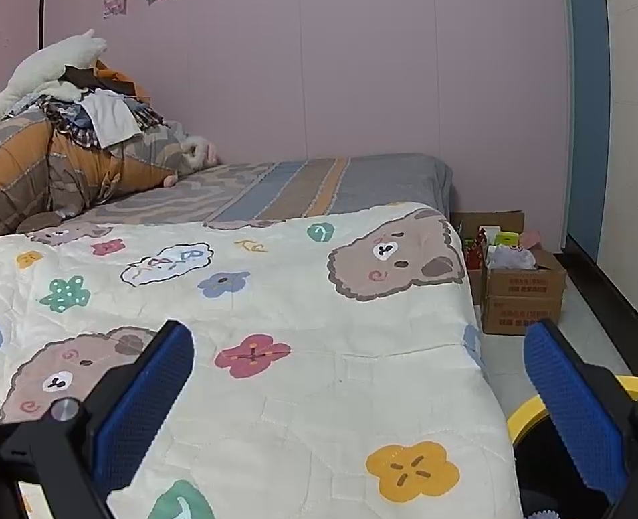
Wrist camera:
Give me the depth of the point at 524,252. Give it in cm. 128 centimetres
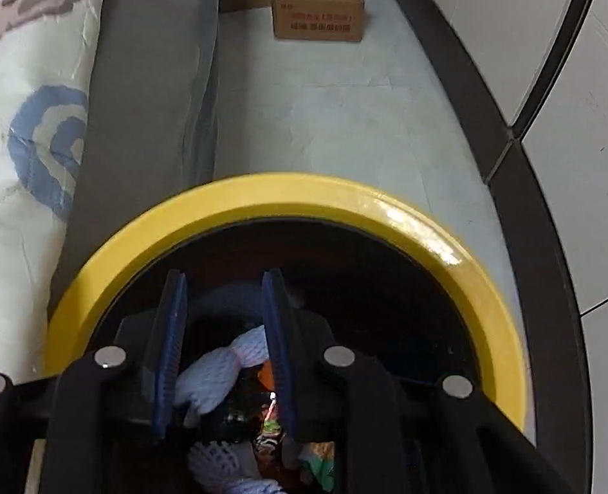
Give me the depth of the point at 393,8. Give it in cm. 122 centimetres
